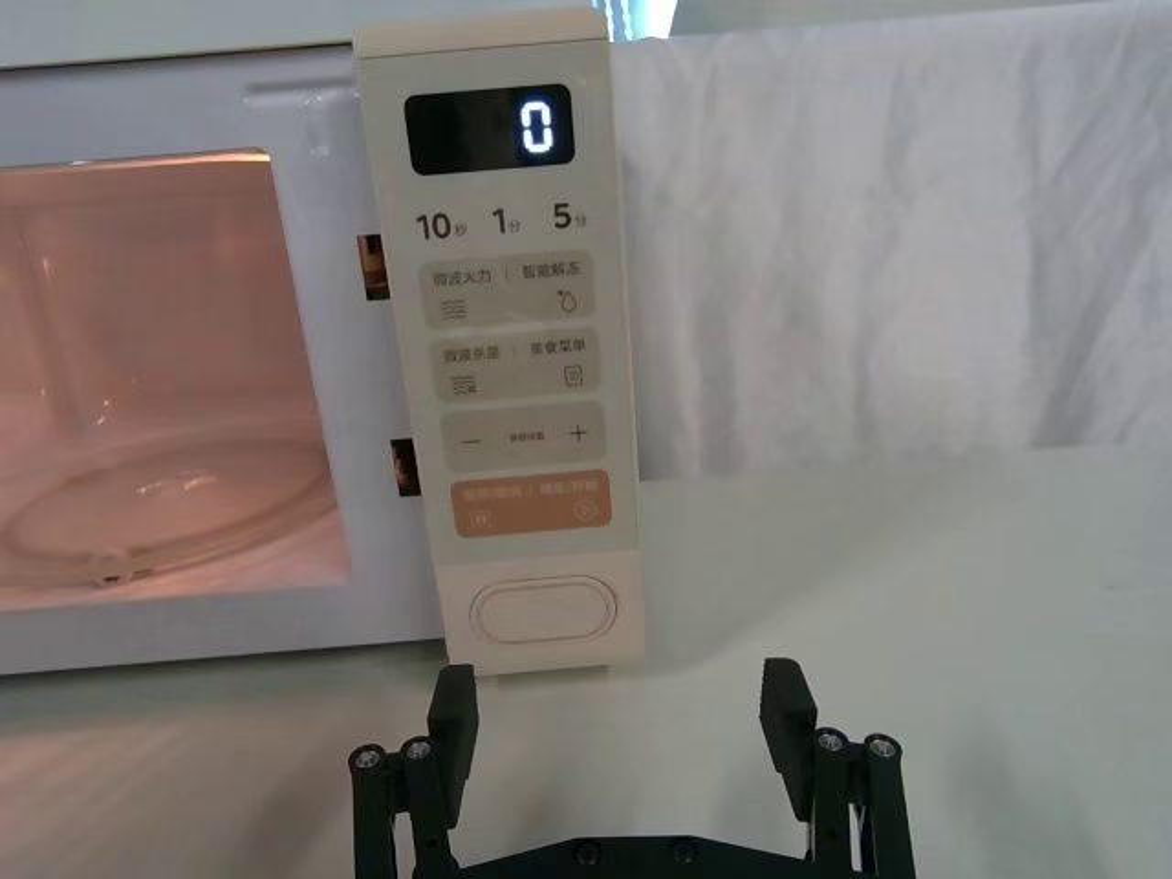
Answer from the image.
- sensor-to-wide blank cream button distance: 283 millimetres
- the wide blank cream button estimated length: 57 millimetres
